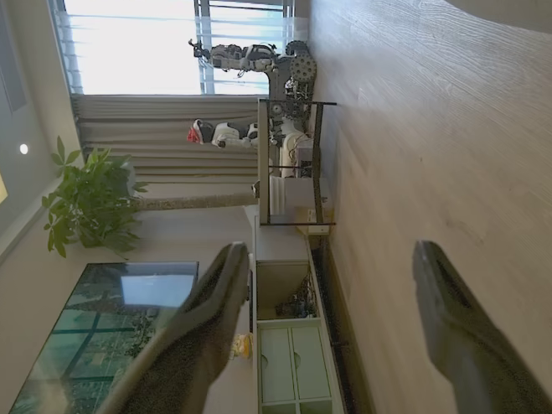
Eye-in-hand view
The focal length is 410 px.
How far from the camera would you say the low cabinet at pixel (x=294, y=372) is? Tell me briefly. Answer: Around 1.83m.
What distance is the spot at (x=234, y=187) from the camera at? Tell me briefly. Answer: Roughly 3.35m.
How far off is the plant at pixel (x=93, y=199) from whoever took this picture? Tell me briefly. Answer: About 3.46m.
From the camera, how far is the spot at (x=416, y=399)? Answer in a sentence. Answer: It's roughly 1.25m from the lens.
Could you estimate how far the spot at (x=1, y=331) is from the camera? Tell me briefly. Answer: 2.86m.
